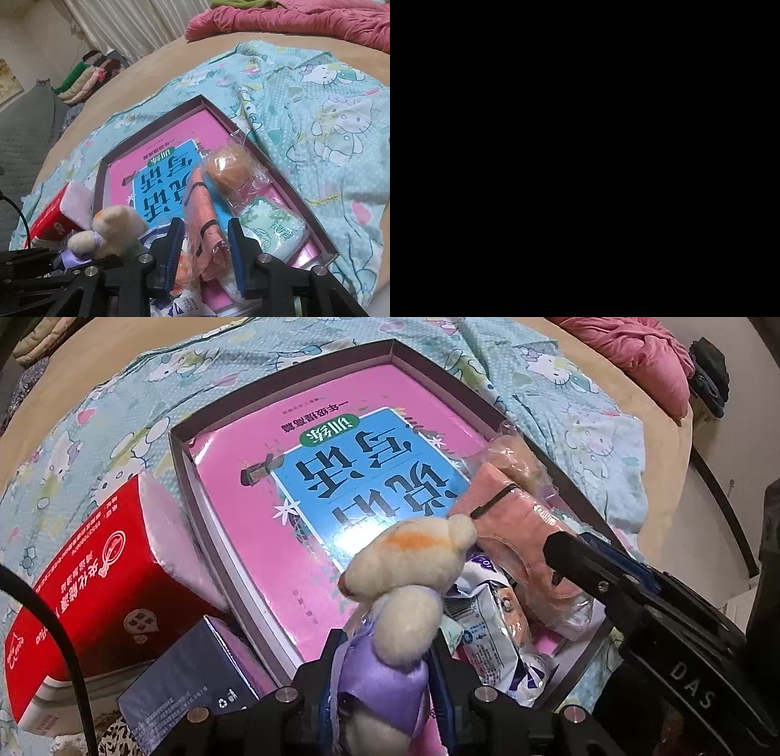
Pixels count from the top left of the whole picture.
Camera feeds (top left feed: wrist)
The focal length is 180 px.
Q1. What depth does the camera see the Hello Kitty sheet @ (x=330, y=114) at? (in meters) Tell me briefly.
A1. 0.184 meters, roughly.

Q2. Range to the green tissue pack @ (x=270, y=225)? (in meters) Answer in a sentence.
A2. It's about 0.120 meters away.

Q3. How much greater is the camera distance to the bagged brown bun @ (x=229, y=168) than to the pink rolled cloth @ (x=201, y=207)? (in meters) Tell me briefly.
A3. by 0.027 meters

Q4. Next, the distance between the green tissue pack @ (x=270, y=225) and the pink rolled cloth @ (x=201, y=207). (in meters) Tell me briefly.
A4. ~0.053 meters

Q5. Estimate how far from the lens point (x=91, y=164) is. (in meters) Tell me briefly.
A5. 0.443 meters or so.

